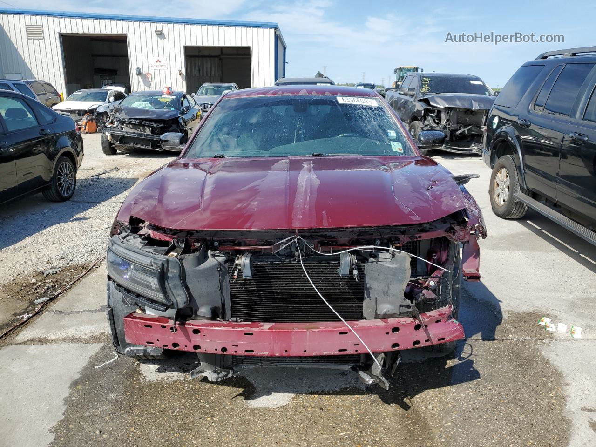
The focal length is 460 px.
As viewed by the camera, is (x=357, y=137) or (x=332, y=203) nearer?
(x=332, y=203)

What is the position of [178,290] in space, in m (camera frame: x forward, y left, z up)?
(2.27, 0.59, -0.33)

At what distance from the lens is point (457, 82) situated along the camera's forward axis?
1180cm

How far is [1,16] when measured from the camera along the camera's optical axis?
977 inches

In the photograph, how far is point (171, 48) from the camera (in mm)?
25078

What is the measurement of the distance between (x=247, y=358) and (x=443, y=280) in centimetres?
113

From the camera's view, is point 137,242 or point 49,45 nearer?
point 137,242

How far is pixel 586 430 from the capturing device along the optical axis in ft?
7.96

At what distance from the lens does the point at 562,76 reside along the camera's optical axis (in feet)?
17.0

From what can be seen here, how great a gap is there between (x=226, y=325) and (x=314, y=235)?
62 cm

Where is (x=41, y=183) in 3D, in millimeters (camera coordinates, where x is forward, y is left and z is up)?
(6621, 3667, 575)

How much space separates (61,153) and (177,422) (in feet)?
19.0

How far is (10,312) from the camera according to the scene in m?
3.79

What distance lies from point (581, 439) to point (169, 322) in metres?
2.16

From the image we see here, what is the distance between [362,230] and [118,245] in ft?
4.20

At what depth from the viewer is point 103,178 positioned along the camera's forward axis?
30.0ft

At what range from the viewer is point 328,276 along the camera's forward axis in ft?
7.75

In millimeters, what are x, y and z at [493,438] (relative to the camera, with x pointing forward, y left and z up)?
(2359, -994, -1096)

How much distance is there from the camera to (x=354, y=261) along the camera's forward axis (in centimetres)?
232

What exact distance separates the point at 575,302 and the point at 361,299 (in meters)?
2.56

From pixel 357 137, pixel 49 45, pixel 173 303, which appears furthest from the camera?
pixel 49 45

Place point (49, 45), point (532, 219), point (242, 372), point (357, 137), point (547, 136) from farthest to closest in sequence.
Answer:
point (49, 45), point (532, 219), point (547, 136), point (357, 137), point (242, 372)
